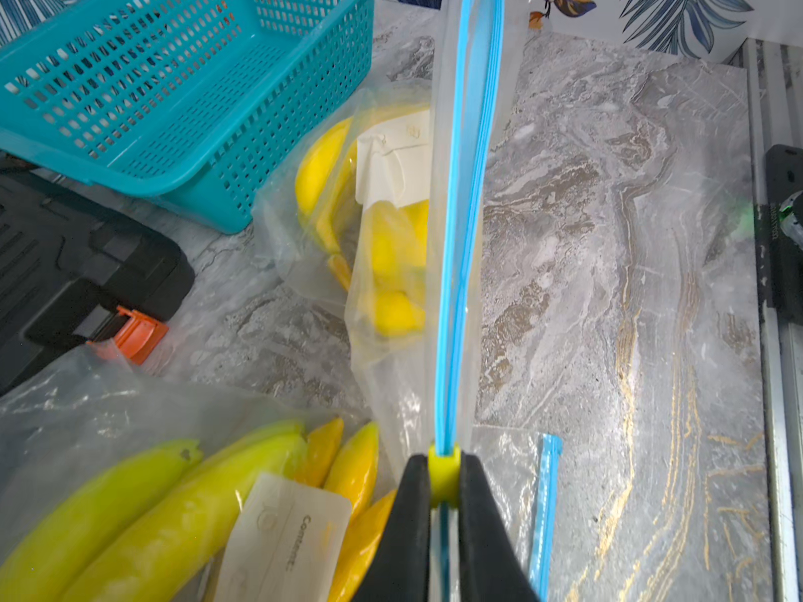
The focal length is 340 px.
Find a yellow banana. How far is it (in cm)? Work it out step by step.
Location: (78, 530)
Opposite edges: (66, 499), (108, 542)
Size in the image = √((108 - 66)² + (542 - 499)²) = 60 px
Real size ≈ 2.9 cm
Depth = focal length × real size / size in the image = 340 × 2.9 / 60 = 16.4 cm
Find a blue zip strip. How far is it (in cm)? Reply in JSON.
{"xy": [539, 565], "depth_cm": 21.6}
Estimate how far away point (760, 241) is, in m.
0.322
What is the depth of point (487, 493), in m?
0.078
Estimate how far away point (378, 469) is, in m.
0.237
